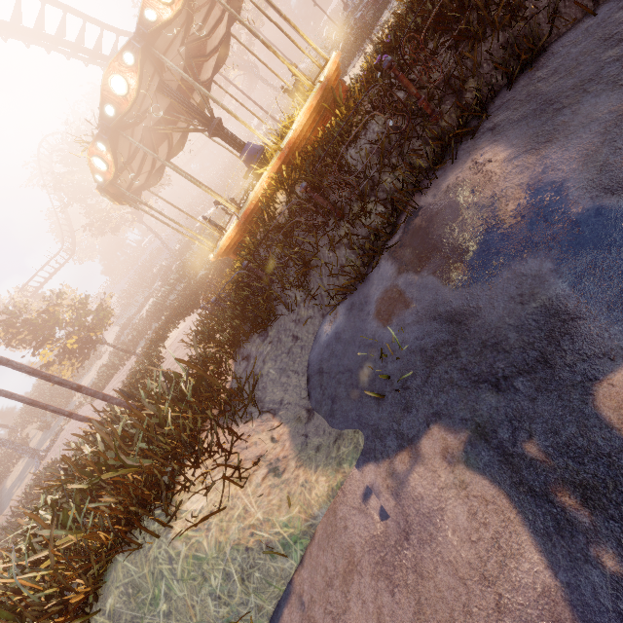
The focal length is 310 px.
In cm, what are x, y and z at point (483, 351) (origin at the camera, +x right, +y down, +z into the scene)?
(140, 33, 254)

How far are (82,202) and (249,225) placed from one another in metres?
37.3

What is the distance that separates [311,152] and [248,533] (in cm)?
728

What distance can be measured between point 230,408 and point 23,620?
11.8 feet

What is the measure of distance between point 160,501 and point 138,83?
26.4 ft

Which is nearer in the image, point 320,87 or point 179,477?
point 179,477

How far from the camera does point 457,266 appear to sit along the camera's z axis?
10.7 feet

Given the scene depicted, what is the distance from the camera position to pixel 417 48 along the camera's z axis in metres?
5.55

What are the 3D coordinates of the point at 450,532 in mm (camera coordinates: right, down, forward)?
(928, 1482, 2084)

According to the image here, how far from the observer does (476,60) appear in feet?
13.7

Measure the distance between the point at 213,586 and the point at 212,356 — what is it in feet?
14.7

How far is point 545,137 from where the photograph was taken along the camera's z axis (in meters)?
3.13

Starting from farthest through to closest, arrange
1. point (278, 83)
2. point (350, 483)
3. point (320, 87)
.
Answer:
1. point (278, 83)
2. point (320, 87)
3. point (350, 483)

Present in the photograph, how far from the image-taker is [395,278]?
4.11 metres

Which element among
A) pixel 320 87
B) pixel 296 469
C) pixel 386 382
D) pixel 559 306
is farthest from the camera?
pixel 320 87

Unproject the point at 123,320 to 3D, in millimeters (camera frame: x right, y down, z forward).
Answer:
(-23961, 1176, 39625)

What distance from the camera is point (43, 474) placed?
19.1 meters

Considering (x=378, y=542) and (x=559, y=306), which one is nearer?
(x=559, y=306)

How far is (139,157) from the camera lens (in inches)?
392

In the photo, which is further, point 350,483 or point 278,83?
point 278,83

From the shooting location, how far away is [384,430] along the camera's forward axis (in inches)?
118

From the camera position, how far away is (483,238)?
10.4 ft

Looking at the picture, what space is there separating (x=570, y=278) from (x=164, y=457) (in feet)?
18.7
